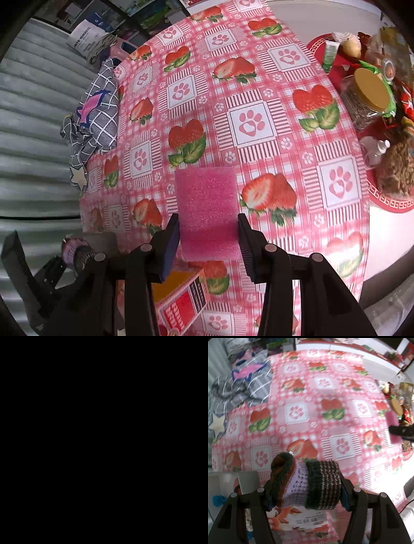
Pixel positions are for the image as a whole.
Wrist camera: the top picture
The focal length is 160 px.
Would you say the pink sponge at (x=207, y=207) is wider than 3 centimetres? Write 1 for yes and 0 for no. Answer: 1
Which one's further back, the pink sponge at (x=207, y=207) or the grey checked cloth at (x=100, y=116)? Answer: grey checked cloth
